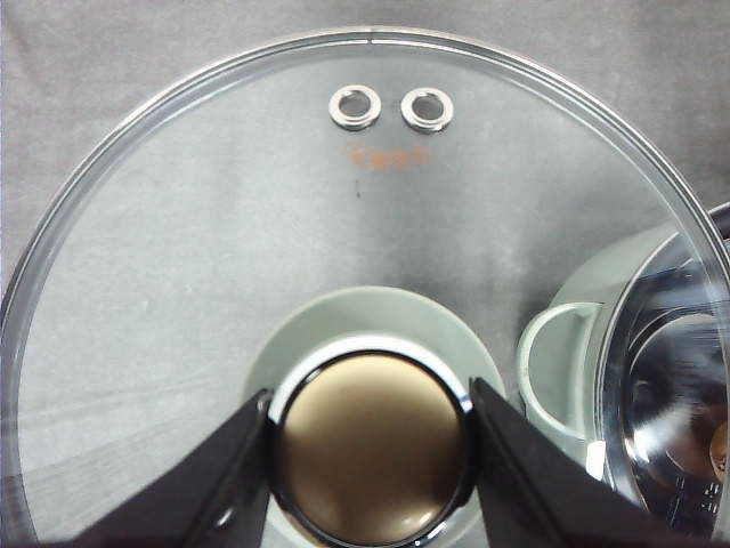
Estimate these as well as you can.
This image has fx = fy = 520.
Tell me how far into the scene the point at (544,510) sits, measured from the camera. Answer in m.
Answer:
0.069 m
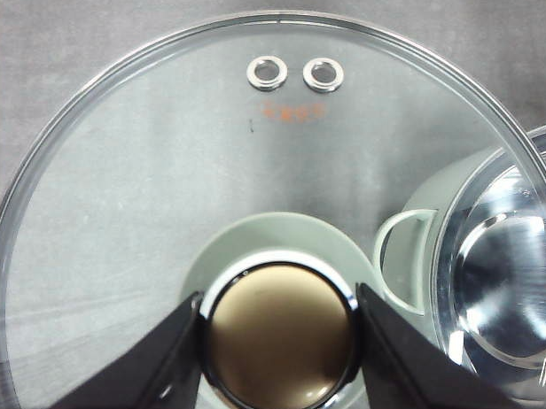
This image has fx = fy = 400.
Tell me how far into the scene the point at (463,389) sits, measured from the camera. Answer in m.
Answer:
0.065 m
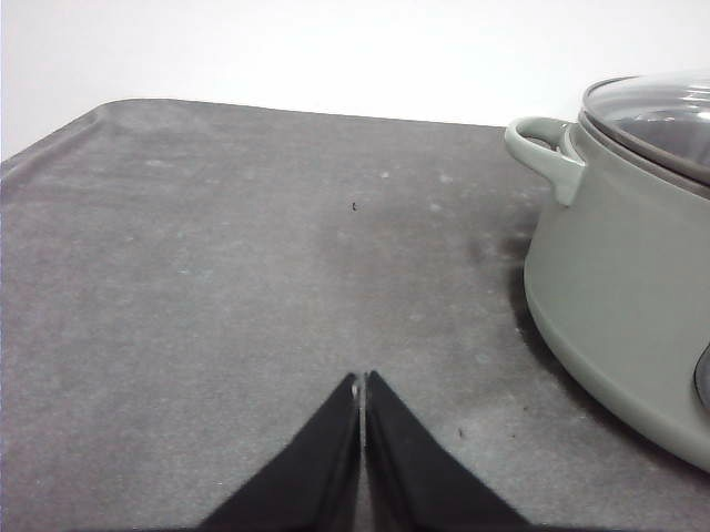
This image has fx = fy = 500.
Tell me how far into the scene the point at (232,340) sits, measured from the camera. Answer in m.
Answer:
0.307 m
